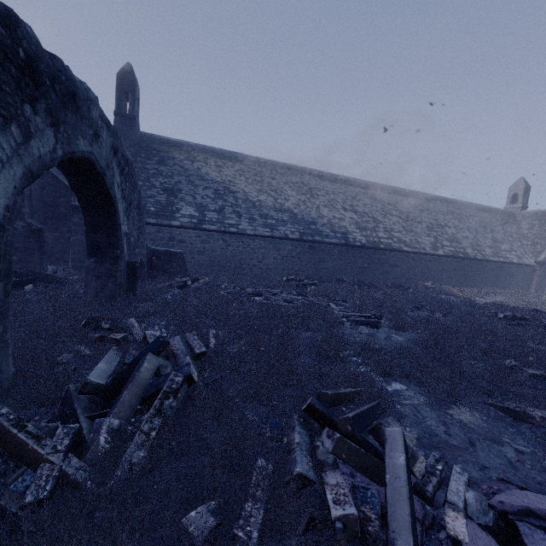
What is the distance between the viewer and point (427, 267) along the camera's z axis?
20891 millimetres

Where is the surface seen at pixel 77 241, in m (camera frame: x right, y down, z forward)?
(-9.16, -1.46, 12.77)

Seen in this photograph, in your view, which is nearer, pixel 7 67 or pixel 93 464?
pixel 93 464

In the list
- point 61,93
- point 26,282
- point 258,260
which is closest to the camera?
point 61,93

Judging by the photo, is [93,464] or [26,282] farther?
[26,282]

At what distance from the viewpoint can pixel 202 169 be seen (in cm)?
1823

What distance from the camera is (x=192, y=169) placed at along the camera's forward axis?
58.6 ft

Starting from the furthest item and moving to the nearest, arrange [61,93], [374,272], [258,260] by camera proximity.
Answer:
[374,272] → [258,260] → [61,93]

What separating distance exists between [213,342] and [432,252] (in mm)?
20342

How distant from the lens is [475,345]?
7012mm

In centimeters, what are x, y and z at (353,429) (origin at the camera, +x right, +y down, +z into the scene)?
(86, 168, 292)

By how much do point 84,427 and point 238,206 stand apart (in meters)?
15.1

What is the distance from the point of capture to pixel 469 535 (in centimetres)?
226

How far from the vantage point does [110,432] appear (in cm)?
274

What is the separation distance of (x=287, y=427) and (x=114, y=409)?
1988 mm

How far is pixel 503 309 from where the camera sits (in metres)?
13.3

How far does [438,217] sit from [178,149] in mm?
23101

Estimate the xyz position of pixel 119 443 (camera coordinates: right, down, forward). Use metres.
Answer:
(-1.43, 1.58, 2.54)

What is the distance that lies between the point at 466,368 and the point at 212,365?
492 centimetres

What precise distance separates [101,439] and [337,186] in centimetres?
2365

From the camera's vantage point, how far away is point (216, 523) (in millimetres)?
1884

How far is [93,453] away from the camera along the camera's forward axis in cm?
252

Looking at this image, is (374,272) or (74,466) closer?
(74,466)
